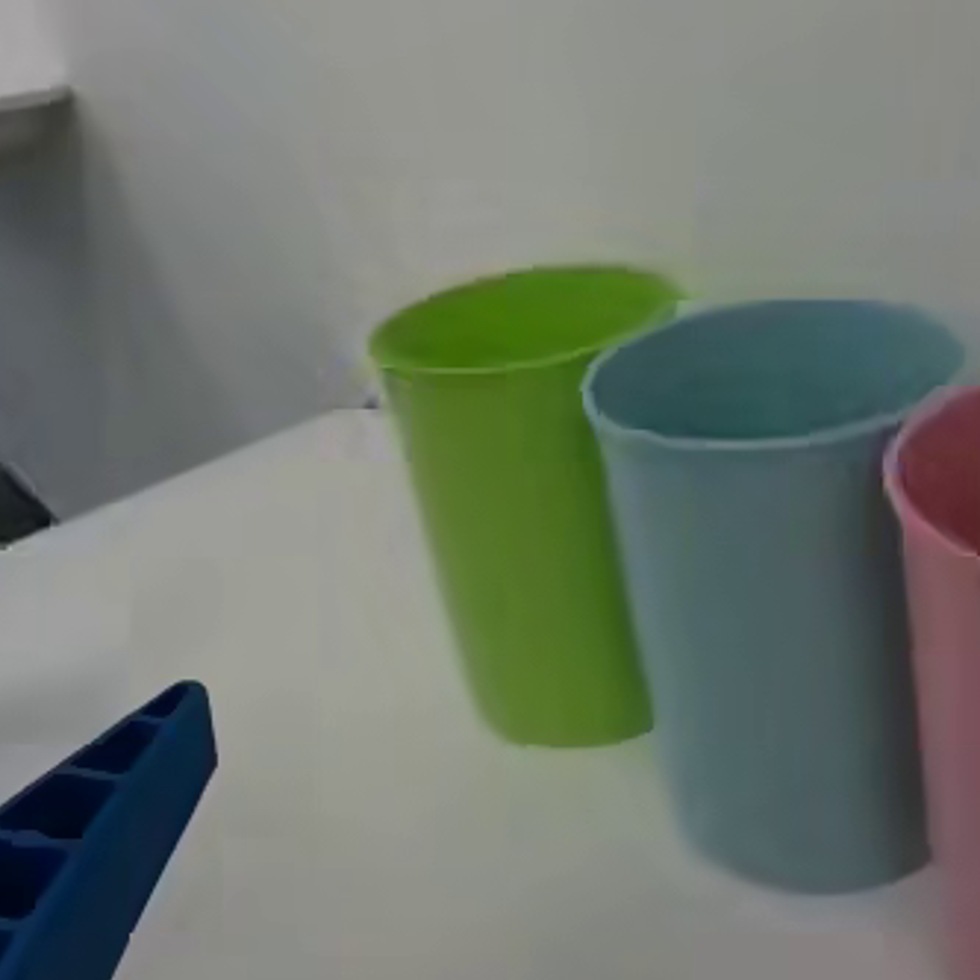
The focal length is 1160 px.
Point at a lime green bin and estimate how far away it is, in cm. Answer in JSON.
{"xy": [487, 410], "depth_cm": 55.2}
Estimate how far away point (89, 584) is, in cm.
90.4
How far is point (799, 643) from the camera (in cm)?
45.9
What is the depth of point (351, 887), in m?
0.558
